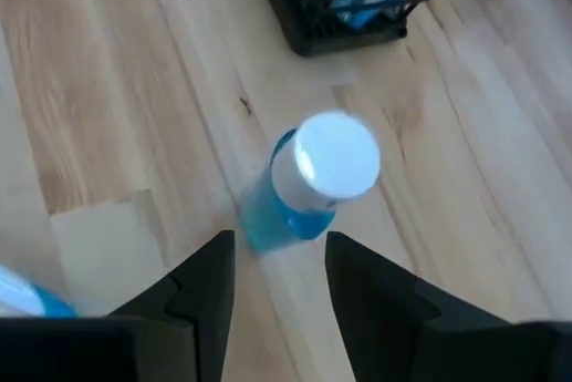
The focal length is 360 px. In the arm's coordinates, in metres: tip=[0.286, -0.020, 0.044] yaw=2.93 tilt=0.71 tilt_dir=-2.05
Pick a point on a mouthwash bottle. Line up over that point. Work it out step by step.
Mouthwash bottle: at (321, 172)
Going straight down, the gripper lands at: (281, 244)
Error right in the picture ~ 0.000 m
Error up in the picture ~ 0.012 m
Picture right, in the arm's axes = (cos(yaw), sin(yaw)) = (cos(2.93), sin(2.93)) = (-0.978, 0.210)
Picture up, in the arm's axes = (-sin(yaw), cos(yaw)) = (-0.210, -0.978)
Move = error right * picture right + error up * picture up = 0.000 * (-0.978, 0.210) + 0.012 * (-0.210, -0.978) = (-0.003, -0.012) m
Goal = tip + move = (0.286, -0.020) + (-0.003, -0.012) = (0.283, -0.032) m
Distance to move = sqrt((-0.003)**2 + (-0.012)**2) = 0.012 m
Lined up to begin with (within 0.02 m)? 0.012 < 0.02, so yes
